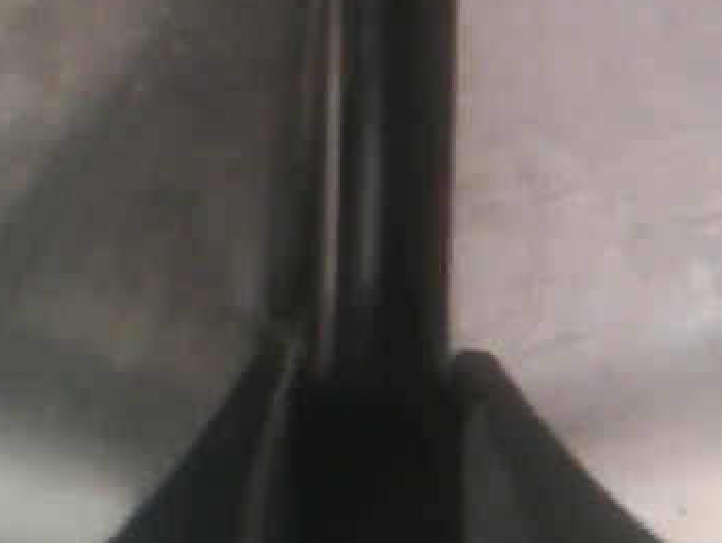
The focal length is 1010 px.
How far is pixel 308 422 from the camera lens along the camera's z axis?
0.355 feet

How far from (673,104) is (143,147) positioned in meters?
0.059

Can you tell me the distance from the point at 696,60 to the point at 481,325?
40 mm

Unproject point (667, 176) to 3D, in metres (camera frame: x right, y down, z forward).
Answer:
(0.035, -0.011, 0.118)

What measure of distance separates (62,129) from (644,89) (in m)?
0.064

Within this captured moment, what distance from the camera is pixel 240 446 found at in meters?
0.087

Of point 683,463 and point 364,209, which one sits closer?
point 364,209

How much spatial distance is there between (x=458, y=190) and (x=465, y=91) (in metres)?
0.012

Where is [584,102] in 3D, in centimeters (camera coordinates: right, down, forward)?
(2.5, -1.9, 11.2)

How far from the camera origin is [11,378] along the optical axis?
0.120 metres

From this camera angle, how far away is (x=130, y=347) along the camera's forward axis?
0.120 metres

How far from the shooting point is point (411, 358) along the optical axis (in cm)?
10.7

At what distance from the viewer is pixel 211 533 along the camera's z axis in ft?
0.245

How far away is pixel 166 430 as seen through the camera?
12.6 centimetres

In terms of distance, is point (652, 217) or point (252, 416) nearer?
point (252, 416)

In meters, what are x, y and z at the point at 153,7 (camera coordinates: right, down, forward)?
(-0.021, -0.027, 0.102)

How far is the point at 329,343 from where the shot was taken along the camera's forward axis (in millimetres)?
108

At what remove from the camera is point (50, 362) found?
0.394ft
